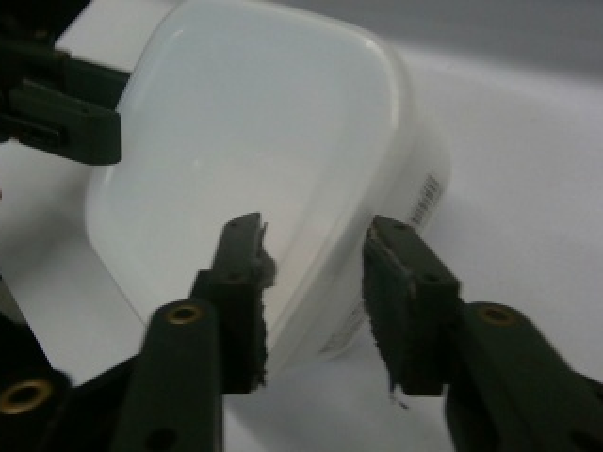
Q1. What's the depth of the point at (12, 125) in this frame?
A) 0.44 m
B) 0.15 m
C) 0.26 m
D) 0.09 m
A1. B)

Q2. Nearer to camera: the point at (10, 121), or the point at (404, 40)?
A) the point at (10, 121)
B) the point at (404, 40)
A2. A)

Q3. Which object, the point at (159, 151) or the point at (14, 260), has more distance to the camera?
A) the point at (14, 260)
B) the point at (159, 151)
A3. A)

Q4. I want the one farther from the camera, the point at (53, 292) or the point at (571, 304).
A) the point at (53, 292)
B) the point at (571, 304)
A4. A)

